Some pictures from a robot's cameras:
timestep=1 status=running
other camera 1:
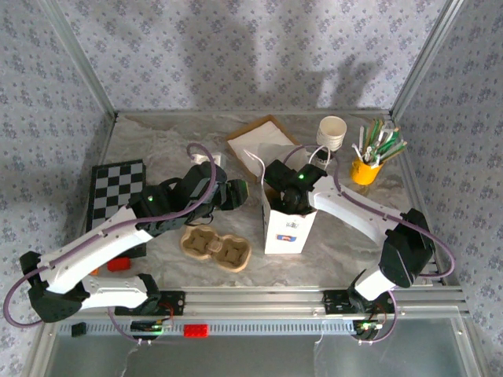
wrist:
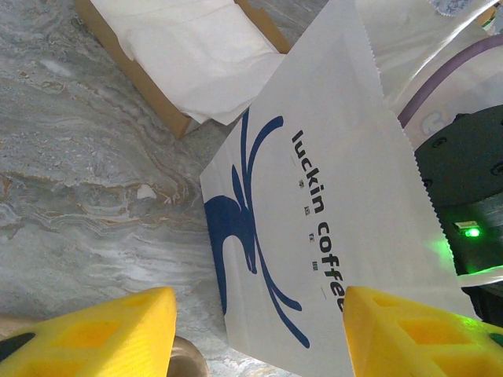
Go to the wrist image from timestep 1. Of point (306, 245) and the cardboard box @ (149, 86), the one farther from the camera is the cardboard box @ (149, 86).
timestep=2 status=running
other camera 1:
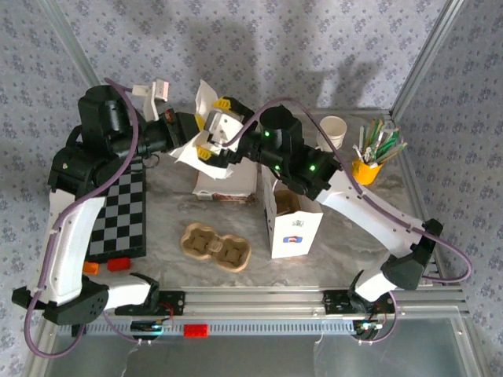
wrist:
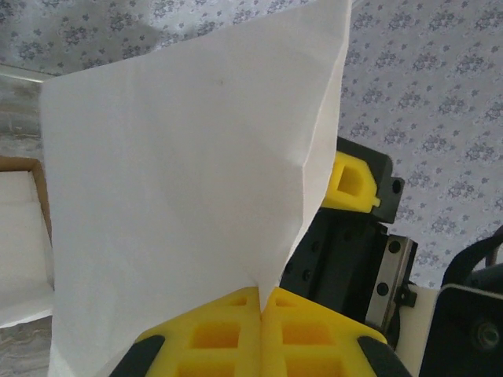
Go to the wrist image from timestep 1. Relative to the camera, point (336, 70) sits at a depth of 5.9 inches.
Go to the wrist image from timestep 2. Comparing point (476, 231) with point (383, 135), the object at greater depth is point (383, 135).
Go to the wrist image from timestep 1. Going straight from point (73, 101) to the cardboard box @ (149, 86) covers 3.5 inches.
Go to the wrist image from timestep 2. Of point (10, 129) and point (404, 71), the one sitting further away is point (404, 71).
